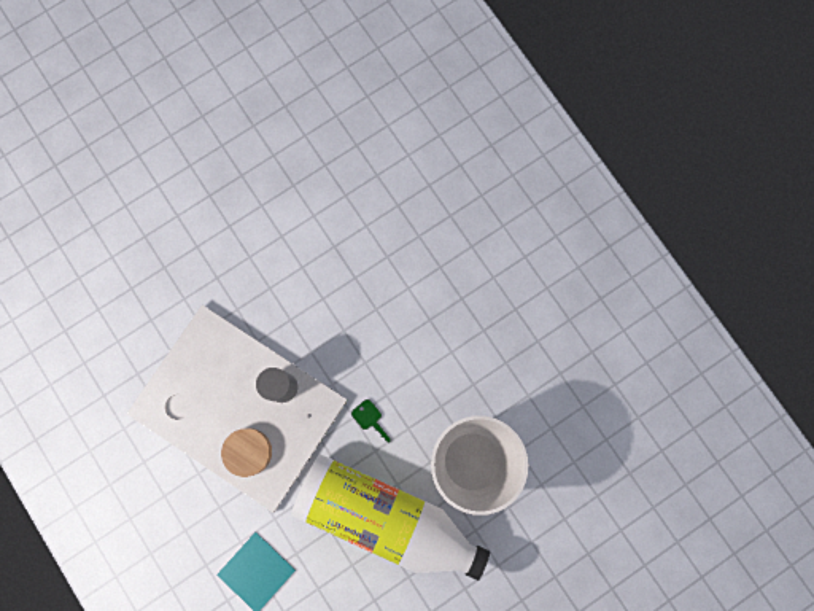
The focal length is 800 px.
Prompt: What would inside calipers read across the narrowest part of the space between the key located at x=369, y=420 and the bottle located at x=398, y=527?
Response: 4cm

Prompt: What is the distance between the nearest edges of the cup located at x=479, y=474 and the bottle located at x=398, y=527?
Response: 2cm

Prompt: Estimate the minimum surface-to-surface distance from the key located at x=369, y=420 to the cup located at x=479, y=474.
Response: 5cm

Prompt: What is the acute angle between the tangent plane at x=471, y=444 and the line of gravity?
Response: 90°

